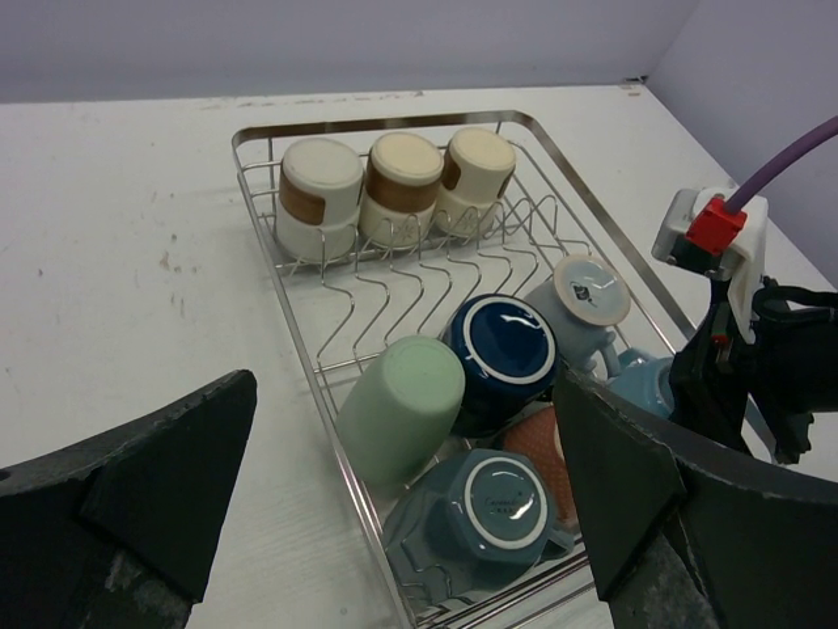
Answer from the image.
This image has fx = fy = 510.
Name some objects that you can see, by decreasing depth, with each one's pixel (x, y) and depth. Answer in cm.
- metal dish rack: [341, 315], 46.6 cm
- white and brown mug: [479, 165], 45.9 cm
- white and brown mug: [403, 169], 42.7 cm
- white and brown mug: [320, 178], 39.4 cm
- light blue mug: [583, 298], 39.2 cm
- dark blue mug: [508, 354], 35.0 cm
- brown mug: [536, 437], 31.5 cm
- light green cup: [406, 402], 28.6 cm

